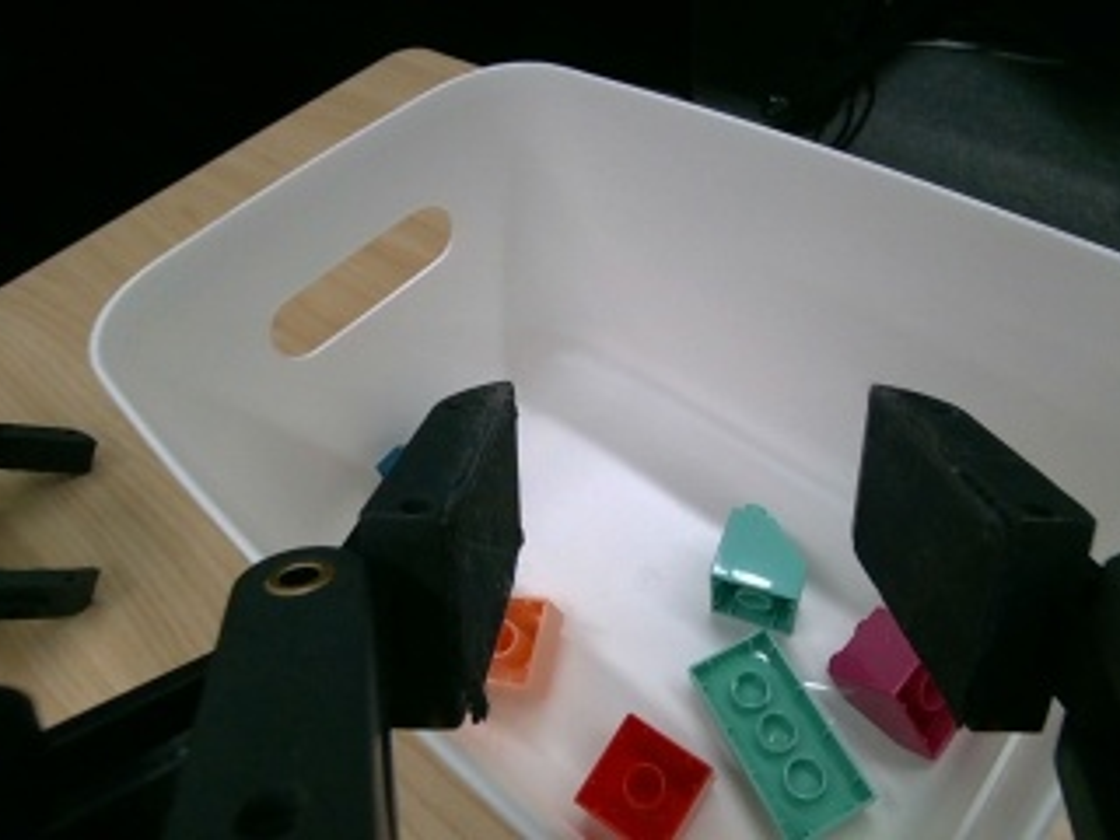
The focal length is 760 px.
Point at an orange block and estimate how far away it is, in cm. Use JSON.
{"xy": [533, 621], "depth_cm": 27.9}
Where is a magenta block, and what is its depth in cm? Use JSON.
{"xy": [880, 673], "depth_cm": 24.2}
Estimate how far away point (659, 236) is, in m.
0.291
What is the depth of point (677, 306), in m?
0.311
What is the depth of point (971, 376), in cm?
23.1
